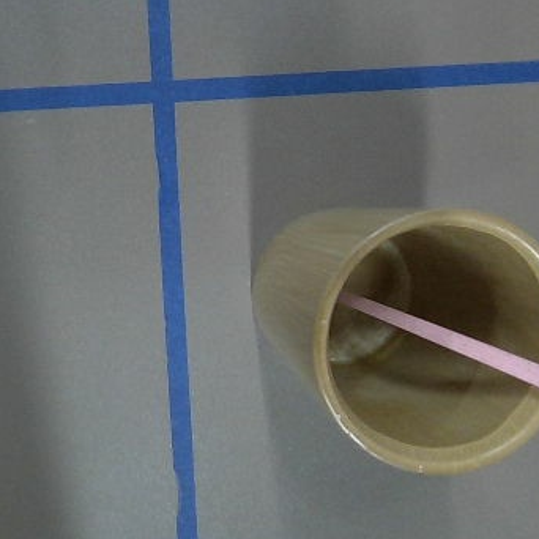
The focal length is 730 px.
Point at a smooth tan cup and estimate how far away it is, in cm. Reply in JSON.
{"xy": [421, 405], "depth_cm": 26.8}
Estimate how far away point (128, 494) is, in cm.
35.3
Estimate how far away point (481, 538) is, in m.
0.362
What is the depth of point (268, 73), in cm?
33.4
